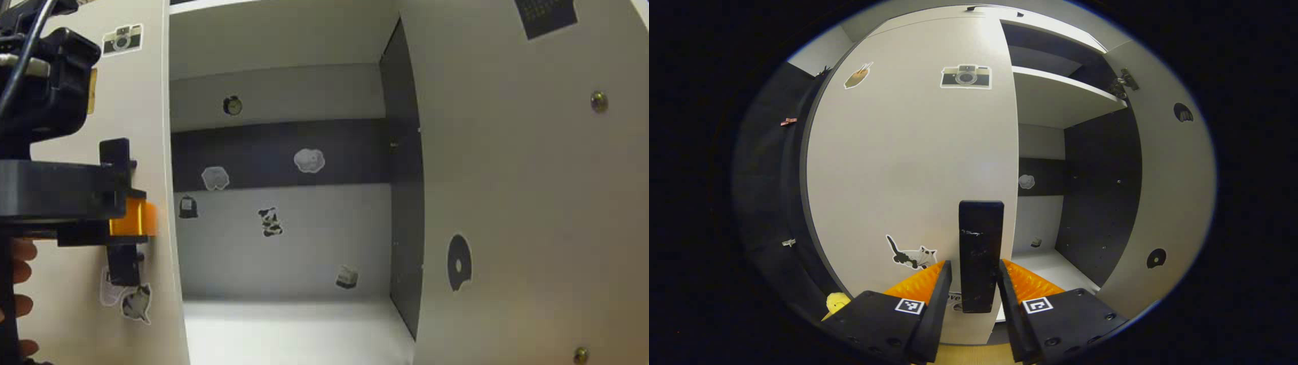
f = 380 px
Input: Could you estimate how far point [271, 134] is from the camera?
Output: Approx. 0.592 m
Input: Depth estimate for point [406, 325], please.
Output: Approx. 0.453 m
Input: Say how far point [428, 266] is from point [135, 61].
Output: Approx. 0.343 m
